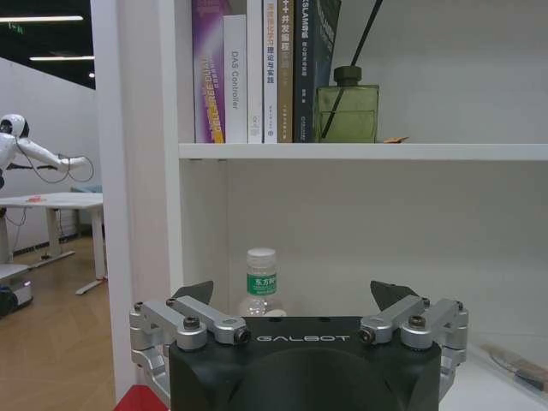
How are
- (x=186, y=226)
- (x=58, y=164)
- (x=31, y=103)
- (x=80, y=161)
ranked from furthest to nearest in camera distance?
(x=31, y=103) > (x=80, y=161) > (x=58, y=164) > (x=186, y=226)

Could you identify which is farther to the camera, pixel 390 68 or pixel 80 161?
pixel 80 161

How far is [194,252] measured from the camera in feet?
1.568

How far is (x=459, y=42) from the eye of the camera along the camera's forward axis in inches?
22.88

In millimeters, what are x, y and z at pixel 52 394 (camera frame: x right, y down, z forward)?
(-1043, 863, 1568)

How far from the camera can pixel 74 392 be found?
5.178 ft

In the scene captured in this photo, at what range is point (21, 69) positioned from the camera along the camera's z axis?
363.8 centimetres

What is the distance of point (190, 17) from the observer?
441 millimetres

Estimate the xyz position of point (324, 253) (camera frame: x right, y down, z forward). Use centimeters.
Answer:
(9.7, 8.3, 65.8)

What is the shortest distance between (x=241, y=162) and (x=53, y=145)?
4.325m

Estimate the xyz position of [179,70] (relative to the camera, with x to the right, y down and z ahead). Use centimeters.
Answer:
(-11.7, -17.1, 41.0)

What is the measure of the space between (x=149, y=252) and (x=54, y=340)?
1.849 meters

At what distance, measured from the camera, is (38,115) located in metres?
3.856

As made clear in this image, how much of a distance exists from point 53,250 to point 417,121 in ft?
13.308

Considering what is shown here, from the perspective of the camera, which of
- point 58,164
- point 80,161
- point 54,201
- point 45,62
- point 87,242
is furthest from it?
point 45,62

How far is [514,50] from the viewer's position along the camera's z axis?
0.574 meters

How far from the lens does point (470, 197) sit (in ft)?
2.020

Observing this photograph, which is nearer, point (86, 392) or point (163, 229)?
point (163, 229)

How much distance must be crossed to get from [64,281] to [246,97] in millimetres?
3241

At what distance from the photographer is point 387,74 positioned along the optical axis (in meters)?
0.600

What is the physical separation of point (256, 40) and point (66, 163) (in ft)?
8.566

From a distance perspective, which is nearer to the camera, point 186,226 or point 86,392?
point 186,226

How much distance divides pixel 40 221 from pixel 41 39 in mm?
2793
